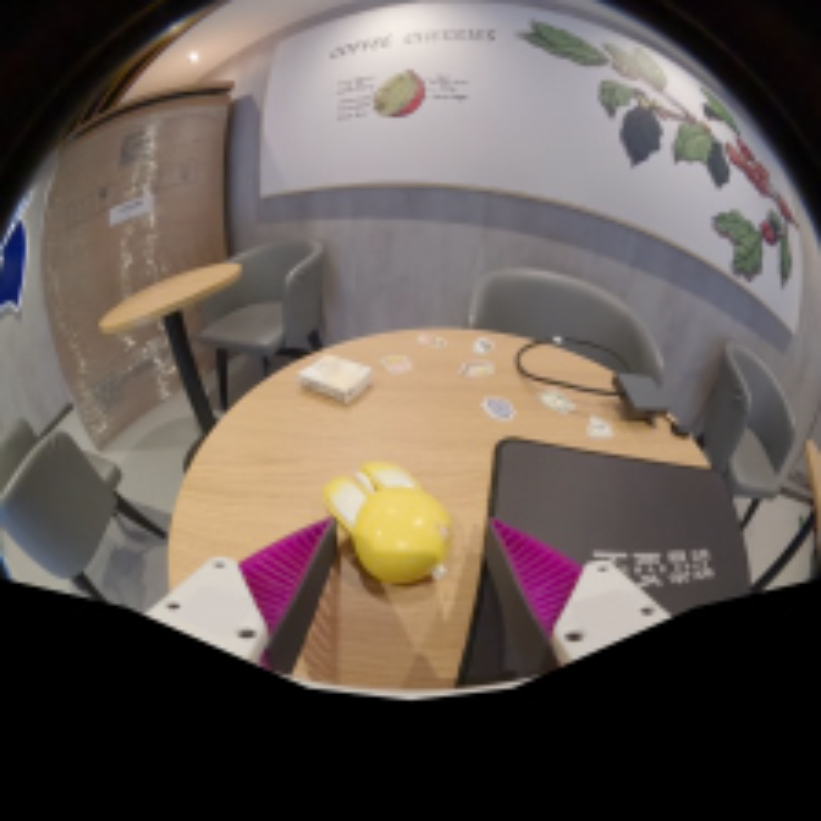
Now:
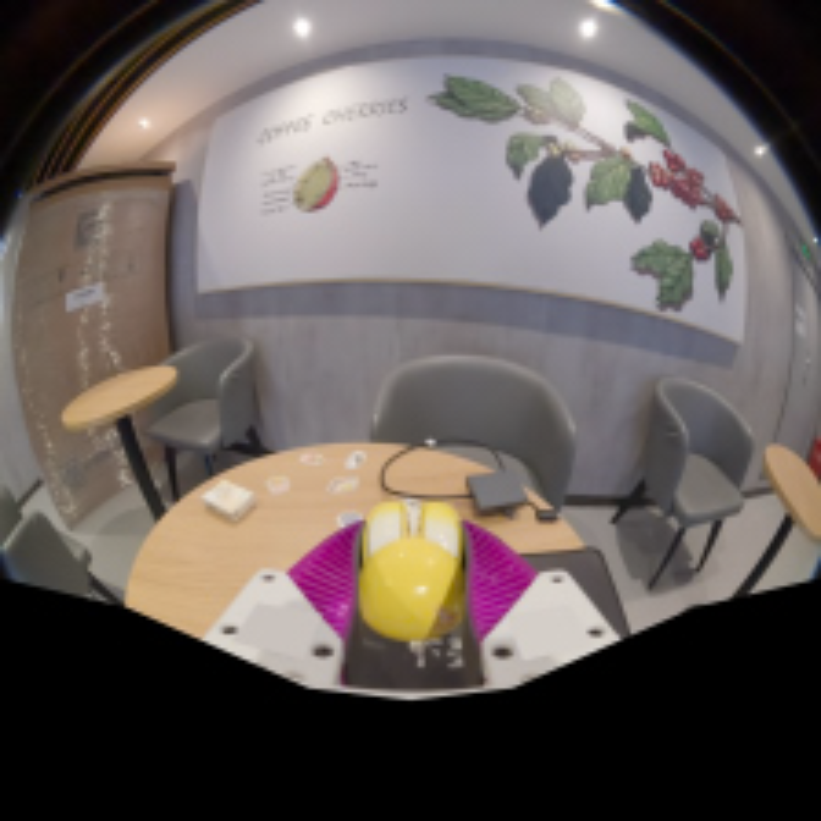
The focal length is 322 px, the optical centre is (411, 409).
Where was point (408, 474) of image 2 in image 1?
[544, 366]
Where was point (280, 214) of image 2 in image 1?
[358, 119]
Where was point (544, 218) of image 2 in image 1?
[636, 158]
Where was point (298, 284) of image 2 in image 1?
[376, 186]
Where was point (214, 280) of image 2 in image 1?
[280, 183]
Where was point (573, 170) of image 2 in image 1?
[661, 124]
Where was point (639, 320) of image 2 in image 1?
[715, 278]
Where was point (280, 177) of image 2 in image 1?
[358, 86]
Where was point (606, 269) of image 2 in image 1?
[690, 221]
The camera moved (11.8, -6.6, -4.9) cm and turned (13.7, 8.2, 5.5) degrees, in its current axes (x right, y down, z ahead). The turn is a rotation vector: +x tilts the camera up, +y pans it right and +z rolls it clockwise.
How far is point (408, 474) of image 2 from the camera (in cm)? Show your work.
Same point in image 1: (544, 366)
Lens distortion: too large to triangulate
Depth by eye ≈ 46.7 cm
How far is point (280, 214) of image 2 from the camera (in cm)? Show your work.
Same point in image 1: (358, 119)
Lens distortion: too large to triangulate
Depth by eye ≈ 118.8 cm
